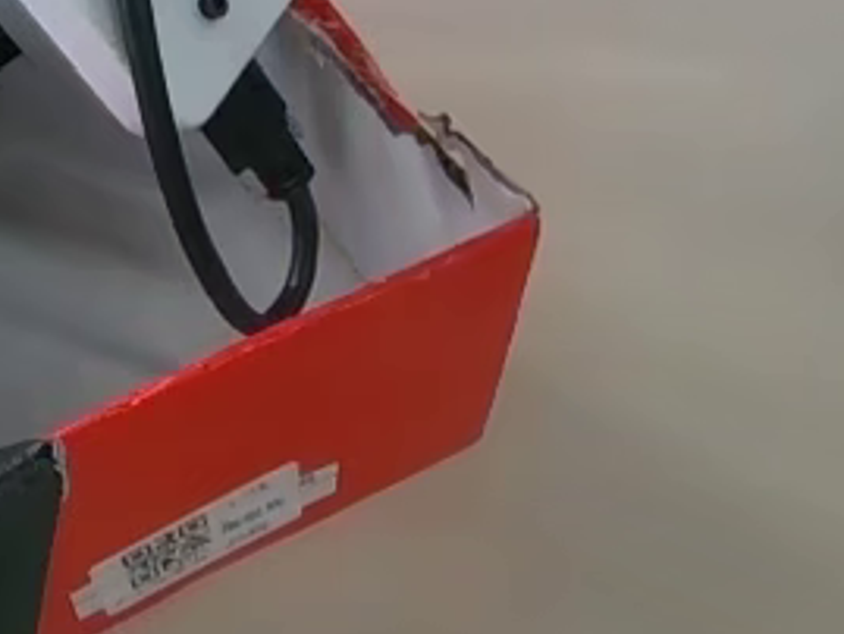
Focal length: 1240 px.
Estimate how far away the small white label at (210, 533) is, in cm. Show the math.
Real size ≈ 6.2 cm
Endpoints: (73, 607), (336, 467)
Size in the image = √((336 - 73)² + (607 - 467)²) = 298 px
Distance from the camera = focal length × real size / size in the image = 1240 × 6.2 / 298 = 25.8 cm
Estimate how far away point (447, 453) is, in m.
0.289
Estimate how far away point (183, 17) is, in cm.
21.5
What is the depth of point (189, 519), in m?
0.249
